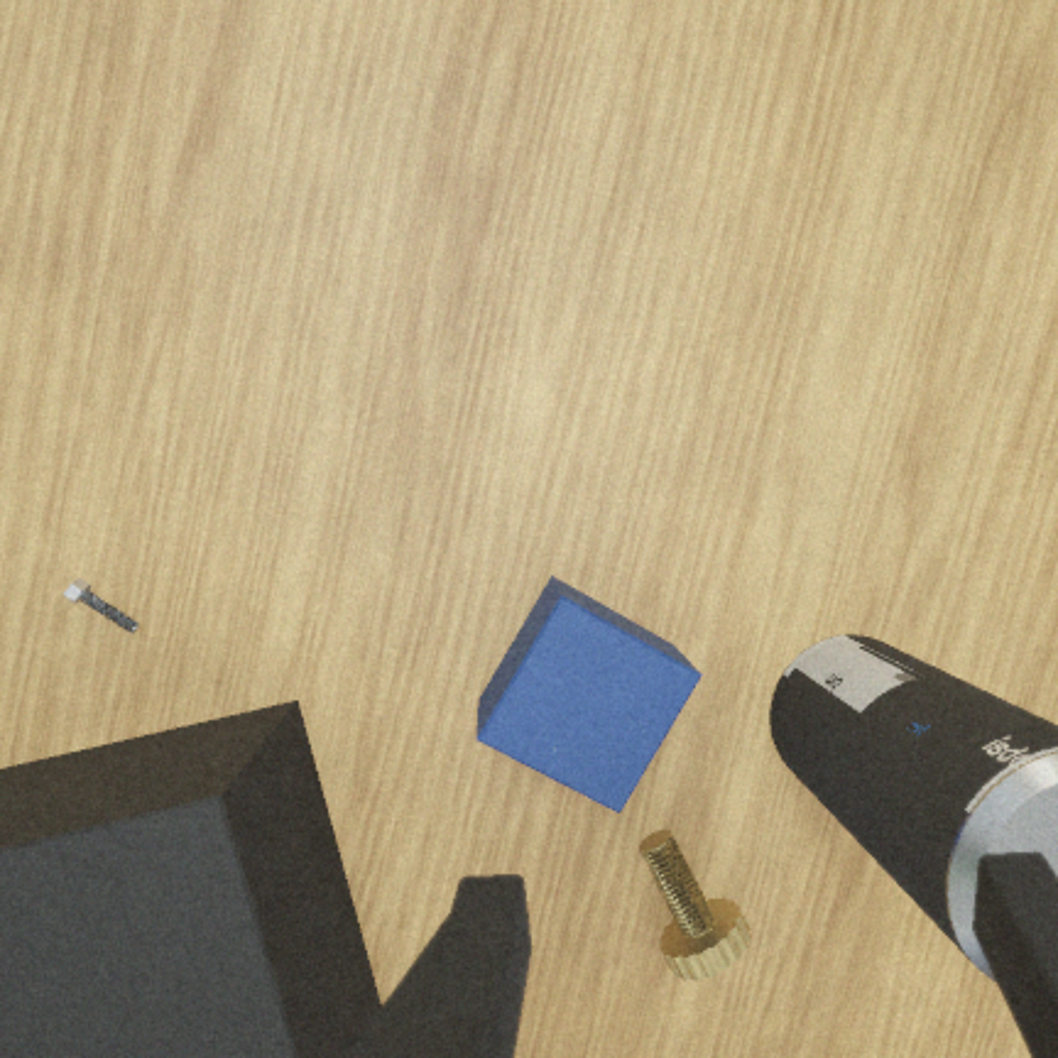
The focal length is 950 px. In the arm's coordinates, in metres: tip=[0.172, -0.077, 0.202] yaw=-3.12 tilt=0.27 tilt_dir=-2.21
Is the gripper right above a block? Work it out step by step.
Block: at (584, 696)
Where the gripper would land: (622, 679)
Gap right in the image: about -0.011 m
Gap up in the image: about -0.004 m
Image right, in the arm's axes = (cos(yaw), sin(yaw)) = (cos(-3.12), sin(-3.12)) = (-1.000, -0.022)
Image up, in the arm's axes = (-sin(yaw), cos(yaw)) = (0.022, -1.000)
Move = gap right * image right + gap up * image up = -0.011 * (-1.000, -0.022) + (-0.004) * (0.022, -1.000) = (0.011, 0.004) m
Goal = tip + move = (0.172, -0.077) + (0.011, 0.004) = (0.183, -0.073) m
Length of the move = sqrt(0.011^2 + 0.004^2) = 0.012 m
Lined up (within 0.02 m)? 0.012 < 0.02, so yes
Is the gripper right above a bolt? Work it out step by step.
Bolt: at (699, 922)
Where the gripper would land: (622, 679)
Gap right in the image: about 0.023 m
Gap up in the image: about -0.087 m
Image right, in the arm's axes = (cos(yaw), sin(yaw)) = (cos(-3.12), sin(-3.12)) = (-1.000, -0.022)
Image up, in the arm's axes = (-sin(yaw), cos(yaw)) = (0.022, -1.000)
Move = gap right * image right + gap up * image up = 0.023 * (-1.000, -0.022) + (-0.087) * (0.022, -1.000) = (-0.025, 0.086) m
Goal = tip + move = (0.172, -0.077) + (-0.025, 0.086) = (0.147, 0.009) m
Length of the move = sqrt((-0.025)^2 + 0.086^2) = 0.090 m
Lined up (within 0.02 m)? 0.090 >= 0.02, so no
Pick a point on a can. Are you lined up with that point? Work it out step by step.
Can: at (973, 789)
Where the gripper would land: (622, 679)
Gap right in the image: about 0.060 m
Gap up in the image: about -0.009 m
Image right, in the arm's axes = (cos(yaw), sin(yaw)) = (cos(-3.12), sin(-3.12)) = (-1.000, -0.022)
Image up, in the arm's axes = (-sin(yaw), cos(yaw)) = (0.022, -1.000)
Move = gap right * image right + gap up * image up = 0.060 * (-1.000, -0.022) + (-0.009) * (0.022, -1.000) = (-0.060, 0.008) m
Goal = tip + move = (0.172, -0.077) + (-0.060, 0.008) = (0.112, -0.069) m
Length of the move = sqrt((-0.060)^2 + 0.008^2) = 0.061 m
Lined up (within 0.02 m)? 0.061 >= 0.02, so no
